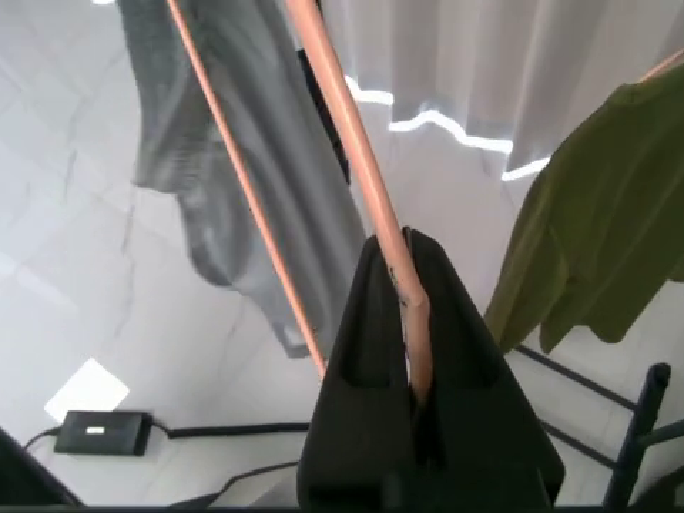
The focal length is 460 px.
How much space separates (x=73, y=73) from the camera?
6.175ft

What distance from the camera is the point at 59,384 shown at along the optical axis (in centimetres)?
120.1

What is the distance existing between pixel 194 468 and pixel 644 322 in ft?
3.807

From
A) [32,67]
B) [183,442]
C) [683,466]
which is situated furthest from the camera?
[32,67]

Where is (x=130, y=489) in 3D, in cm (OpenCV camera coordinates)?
(-48.6, 53.5, 104.7)

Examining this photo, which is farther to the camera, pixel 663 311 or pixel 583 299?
pixel 663 311

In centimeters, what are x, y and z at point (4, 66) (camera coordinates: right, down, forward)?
(-141.9, -80.2, 193.8)

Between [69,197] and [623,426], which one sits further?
[69,197]

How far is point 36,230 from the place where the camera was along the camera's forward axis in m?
1.481

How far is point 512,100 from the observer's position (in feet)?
4.225

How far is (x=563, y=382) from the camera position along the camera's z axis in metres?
1.073

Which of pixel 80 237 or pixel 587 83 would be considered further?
pixel 80 237

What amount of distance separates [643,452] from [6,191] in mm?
2019

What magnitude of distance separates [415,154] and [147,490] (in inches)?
46.82

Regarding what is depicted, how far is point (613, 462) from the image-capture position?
0.973 m

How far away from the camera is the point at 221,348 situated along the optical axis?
3.990 feet

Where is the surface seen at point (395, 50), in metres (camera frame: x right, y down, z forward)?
(0.160, -0.620, 1.358)

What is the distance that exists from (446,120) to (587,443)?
1027mm

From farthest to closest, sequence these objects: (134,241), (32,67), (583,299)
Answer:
(32,67) > (134,241) > (583,299)

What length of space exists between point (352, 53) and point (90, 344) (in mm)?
1195

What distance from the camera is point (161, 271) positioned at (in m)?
1.362

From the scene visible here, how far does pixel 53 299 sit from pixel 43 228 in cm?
28.5

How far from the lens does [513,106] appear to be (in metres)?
1.299
